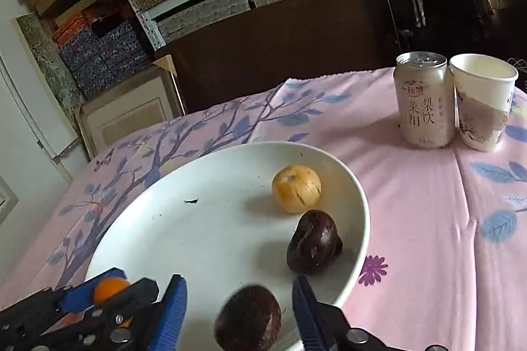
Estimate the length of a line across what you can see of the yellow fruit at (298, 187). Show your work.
Actual size ≈ 4.1 cm
Edges: (274, 199), (319, 177)
Apparent size = √((319 − 274)² + (199 − 177)²) = 50 px
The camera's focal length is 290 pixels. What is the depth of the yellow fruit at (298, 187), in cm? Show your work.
Distance = focal length × actual size / apparent size = 290 × 4.1 / 50 = 23.8 cm
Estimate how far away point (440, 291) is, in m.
0.146
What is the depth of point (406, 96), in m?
0.222
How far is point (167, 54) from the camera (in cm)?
102.0
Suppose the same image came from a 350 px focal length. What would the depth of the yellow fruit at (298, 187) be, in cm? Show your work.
Distance = focal length × actual size / apparent size = 350 × 4.1 / 50 = 28.7 cm
